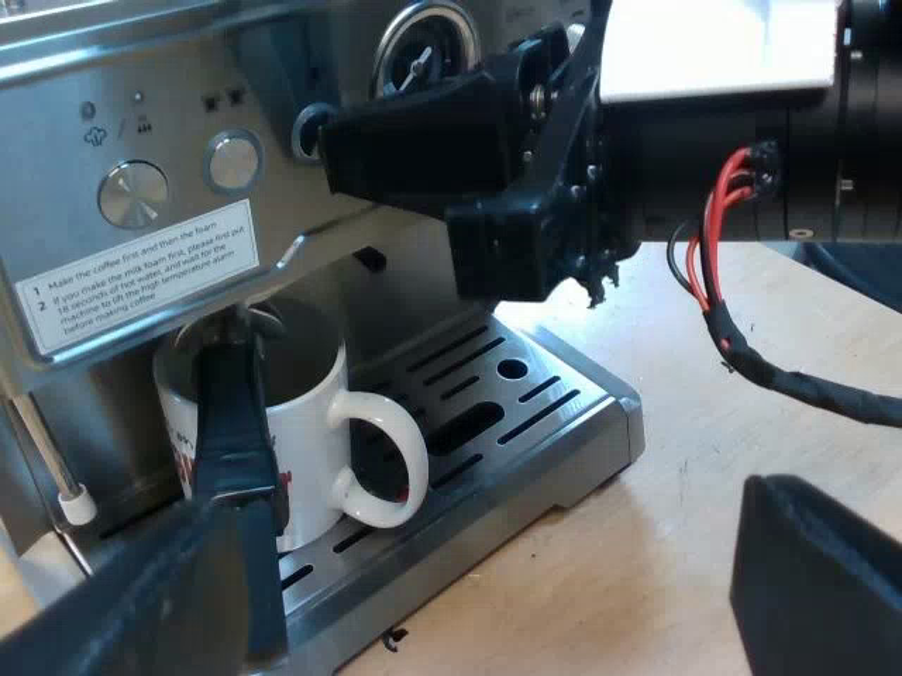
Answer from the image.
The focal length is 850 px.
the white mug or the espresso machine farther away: white mug
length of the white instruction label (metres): 0.067
